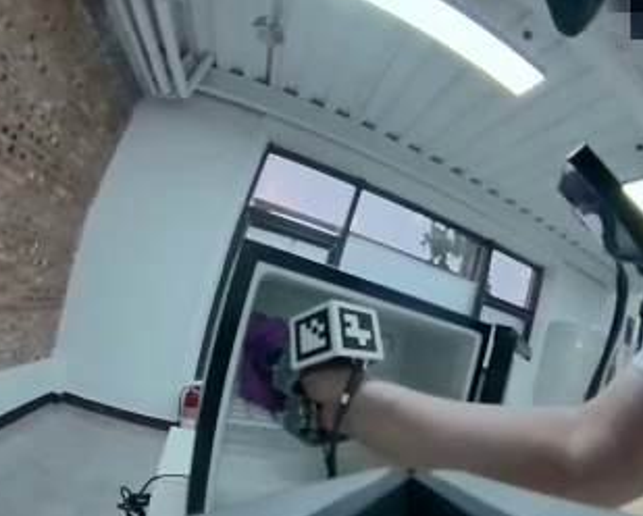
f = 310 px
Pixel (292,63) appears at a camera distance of 2.1 m.
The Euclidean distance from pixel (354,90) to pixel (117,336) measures 2.4 m.
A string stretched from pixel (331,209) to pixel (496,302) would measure 2.0 m.
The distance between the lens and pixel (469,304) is 3.0 m.
